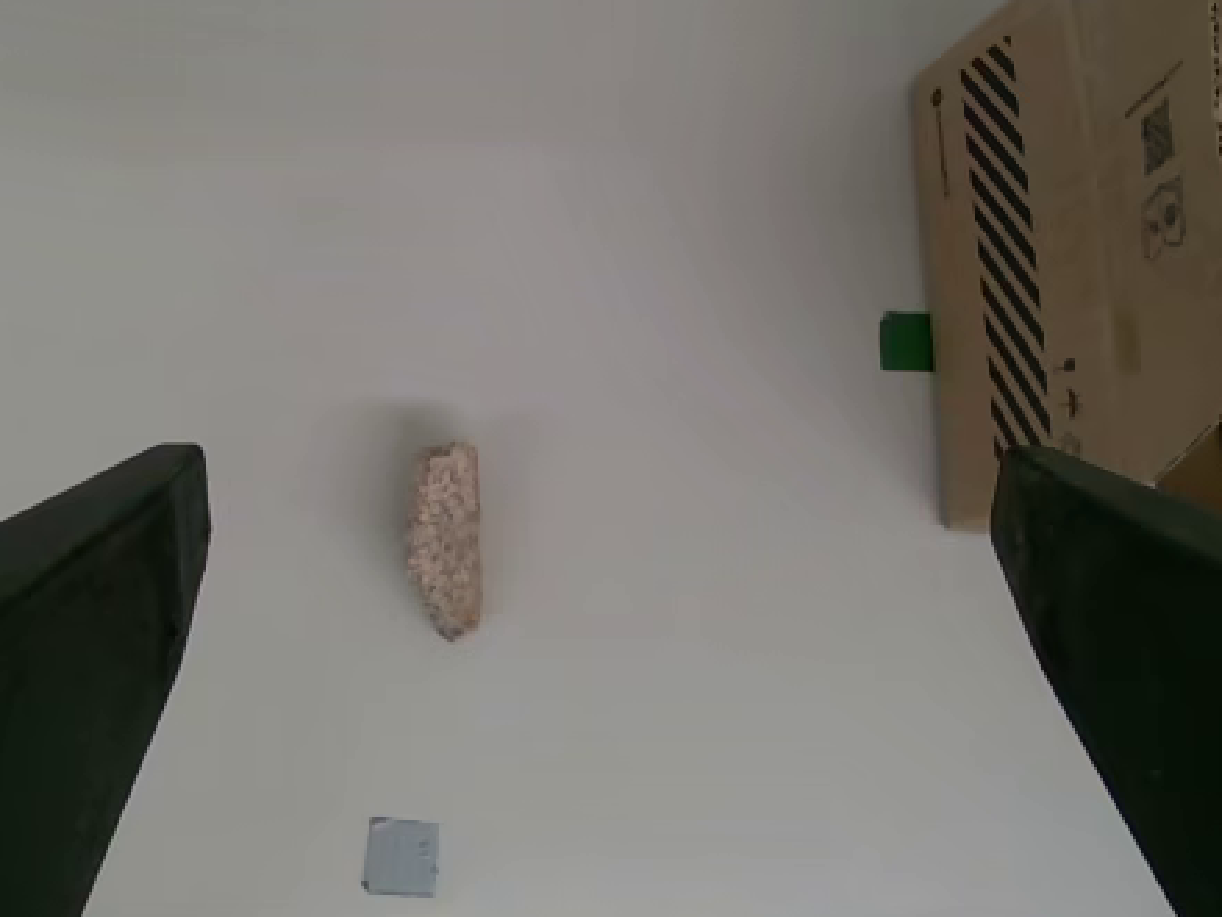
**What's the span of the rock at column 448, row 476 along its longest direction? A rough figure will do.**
7 centimeters

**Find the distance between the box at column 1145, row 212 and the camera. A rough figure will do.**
34 centimeters

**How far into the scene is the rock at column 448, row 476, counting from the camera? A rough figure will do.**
38 centimeters

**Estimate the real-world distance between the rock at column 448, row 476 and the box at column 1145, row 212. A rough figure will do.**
24 centimeters

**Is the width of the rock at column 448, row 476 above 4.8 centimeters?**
no

